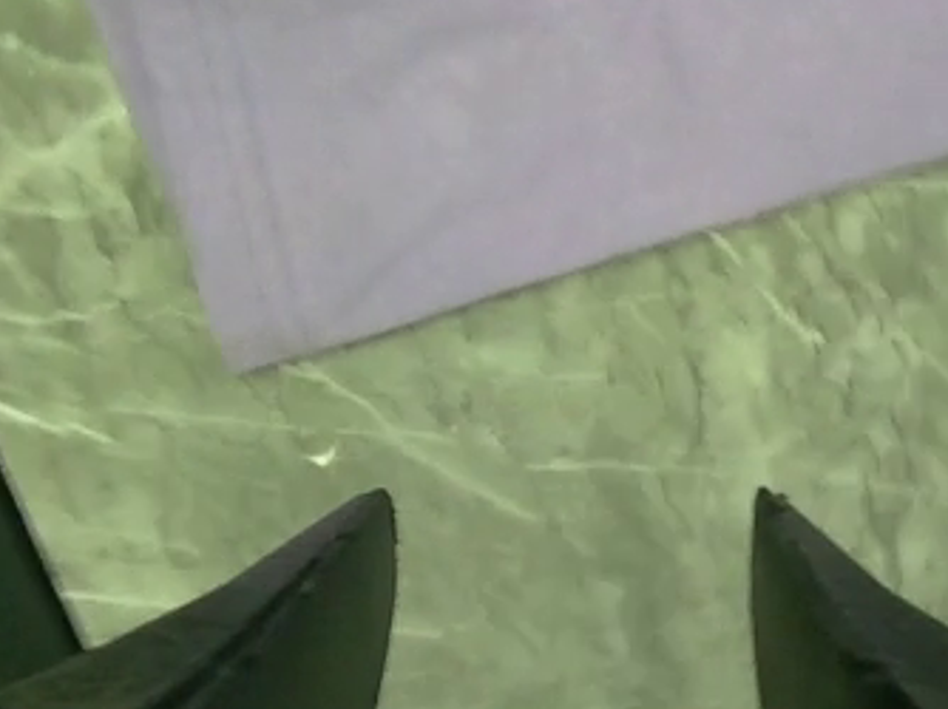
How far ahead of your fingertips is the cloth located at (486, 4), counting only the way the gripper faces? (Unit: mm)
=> About 130 millimetres, forward only.
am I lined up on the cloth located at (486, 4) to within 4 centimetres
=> yep
